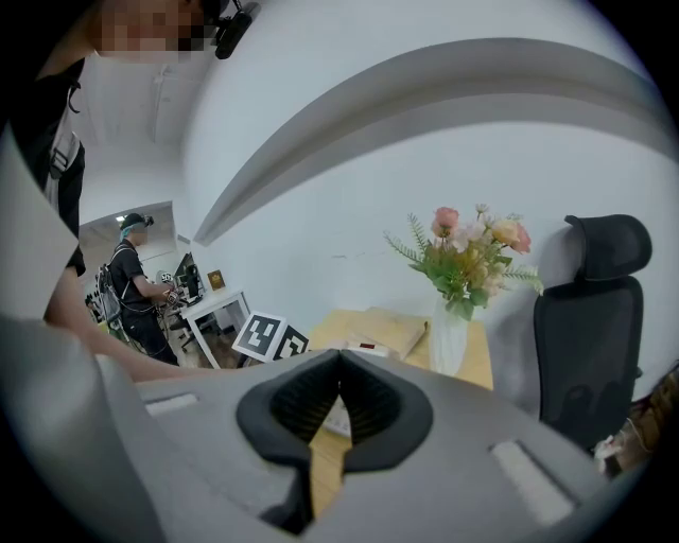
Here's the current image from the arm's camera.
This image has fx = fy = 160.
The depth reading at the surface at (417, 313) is 21.4 inches.
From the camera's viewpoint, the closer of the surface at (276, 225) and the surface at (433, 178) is the surface at (433, 178).
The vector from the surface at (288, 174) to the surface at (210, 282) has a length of 70.1 inches.
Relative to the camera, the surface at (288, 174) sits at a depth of 26.2 inches.
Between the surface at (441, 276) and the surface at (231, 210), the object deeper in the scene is the surface at (231, 210).
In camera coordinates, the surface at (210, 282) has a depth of 65.2 inches.
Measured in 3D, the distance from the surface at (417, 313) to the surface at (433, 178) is 17.8 inches.
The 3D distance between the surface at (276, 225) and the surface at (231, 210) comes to 23.9 inches.
